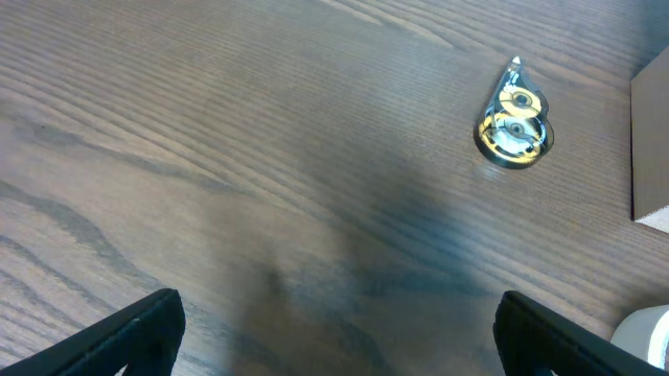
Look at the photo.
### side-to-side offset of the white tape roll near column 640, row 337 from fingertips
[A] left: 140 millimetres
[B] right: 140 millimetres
B

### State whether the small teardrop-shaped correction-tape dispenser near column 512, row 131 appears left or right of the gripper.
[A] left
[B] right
B

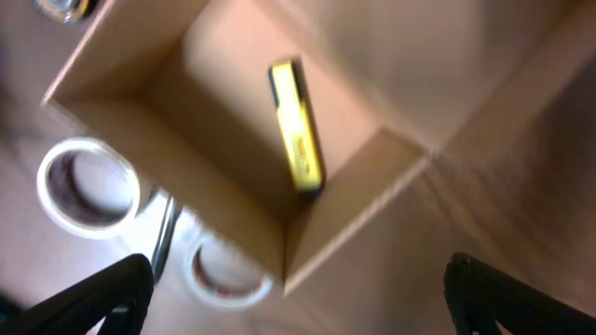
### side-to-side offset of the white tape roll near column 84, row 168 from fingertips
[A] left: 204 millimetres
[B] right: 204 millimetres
A

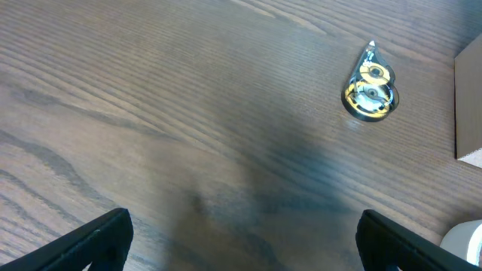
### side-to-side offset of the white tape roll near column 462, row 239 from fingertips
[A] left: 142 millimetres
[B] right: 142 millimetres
B

